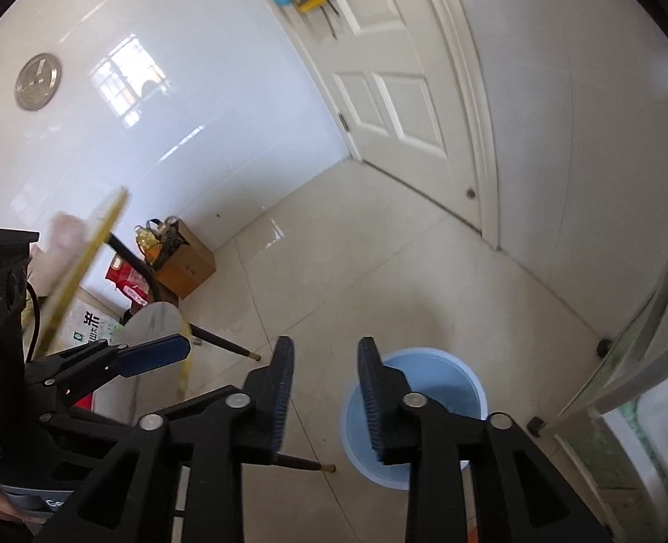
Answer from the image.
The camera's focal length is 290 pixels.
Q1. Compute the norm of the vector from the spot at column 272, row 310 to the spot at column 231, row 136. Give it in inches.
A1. approx. 31.6 inches

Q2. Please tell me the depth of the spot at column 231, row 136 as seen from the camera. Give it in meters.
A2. approx. 1.154 meters

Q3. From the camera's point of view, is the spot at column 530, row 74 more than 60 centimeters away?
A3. no

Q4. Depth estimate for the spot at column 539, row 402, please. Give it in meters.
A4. approx. 0.488 meters

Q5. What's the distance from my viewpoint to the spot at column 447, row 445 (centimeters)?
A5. approx. 6.1 centimeters

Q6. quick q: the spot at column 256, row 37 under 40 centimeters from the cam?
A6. no

